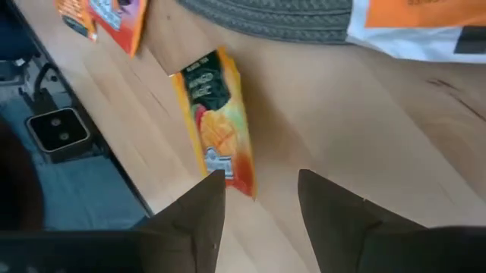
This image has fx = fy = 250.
Input: Imagine walking toward the camera from a point far beyond both objects along its line of sight. Which would you reach second, the white-and-orange sachet at (x=425, y=23) or the orange sachet at (x=216, y=125)?
Output: the white-and-orange sachet
Input: If the white-and-orange sachet at (x=425, y=23) and the orange sachet at (x=216, y=125) swapped places, on which side of the orange sachet at (x=216, y=125) would the white-and-orange sachet at (x=425, y=23) then be in the image, left or right?
Output: left
Input: Counting pixel columns from the left edge, does the white-and-orange sachet at (x=425, y=23) come after the middle column?
Output: yes
Input: Consider two claims. First: the orange sachet at (x=216, y=125) is farther from the lens than the white-and-orange sachet at (x=425, y=23). Second: the white-and-orange sachet at (x=425, y=23) is farther from the lens than the orange sachet at (x=216, y=125). Which one is correct, the first claim or the second claim?
Output: the first claim
